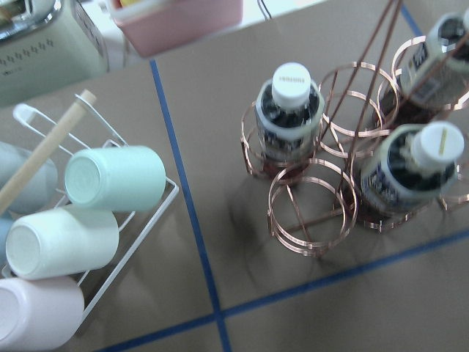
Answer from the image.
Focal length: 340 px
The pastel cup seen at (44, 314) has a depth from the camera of 31.0 cm.
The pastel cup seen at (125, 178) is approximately 6.3 cm in width.
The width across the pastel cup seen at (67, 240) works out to 6.6 cm.
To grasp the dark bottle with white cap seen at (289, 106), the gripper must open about 5.8 cm.
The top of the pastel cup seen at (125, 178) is 16.8 cm above the table.
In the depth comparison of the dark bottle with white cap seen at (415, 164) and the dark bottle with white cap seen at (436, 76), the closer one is the dark bottle with white cap seen at (415, 164).
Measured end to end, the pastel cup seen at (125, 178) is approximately 10.0 cm.
